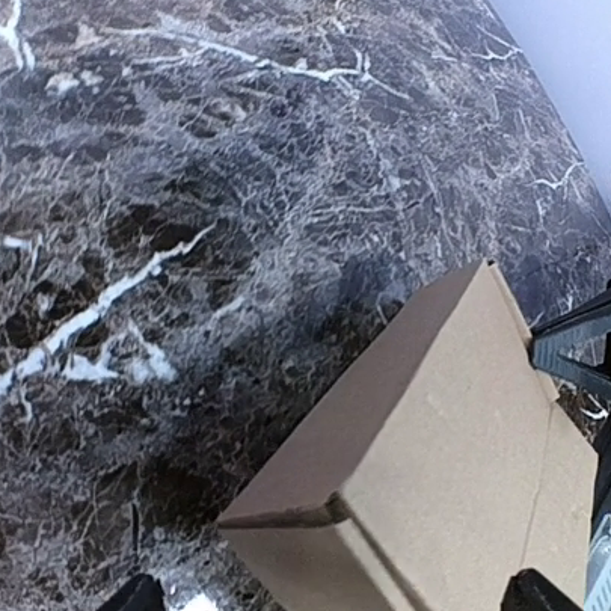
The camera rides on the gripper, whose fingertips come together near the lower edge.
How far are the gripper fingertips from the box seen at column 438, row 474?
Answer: About 6.6 centimeters.
